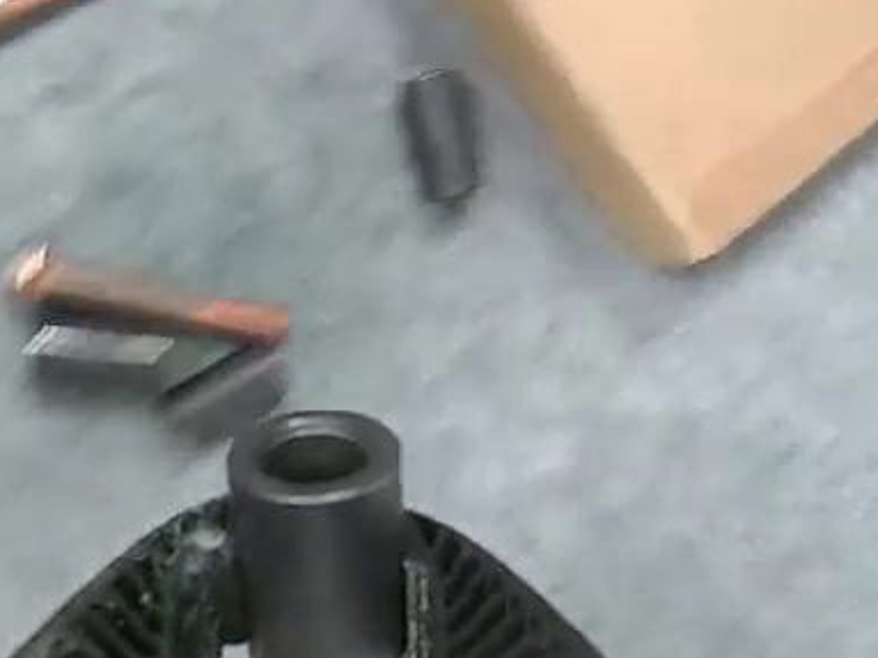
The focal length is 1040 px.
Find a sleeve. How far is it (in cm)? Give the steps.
Pixel: (319, 620)
Edges: (245, 591), (401, 567)
Size in the image = √((401 − 245)² + (591 − 567)²) = 158 px
Physical size ≈ 1.8 cm
Depth = focal length × physical size / size in the image = 1040 × 1.8 / 158 = 11.8 cm
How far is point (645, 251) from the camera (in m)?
0.32
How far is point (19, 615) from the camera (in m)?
0.29
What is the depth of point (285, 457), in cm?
12.6
